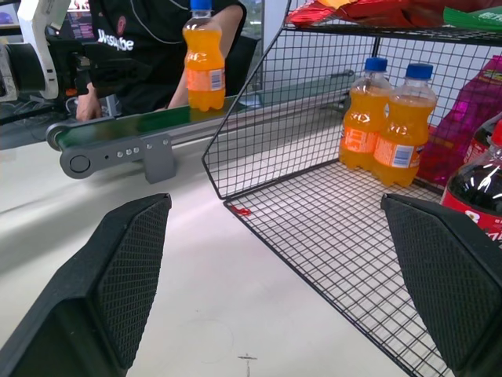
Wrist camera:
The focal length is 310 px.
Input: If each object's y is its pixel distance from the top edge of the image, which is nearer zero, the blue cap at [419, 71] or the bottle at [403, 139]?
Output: The blue cap.
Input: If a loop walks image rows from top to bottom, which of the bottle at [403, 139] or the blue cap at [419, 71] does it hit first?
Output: The blue cap.
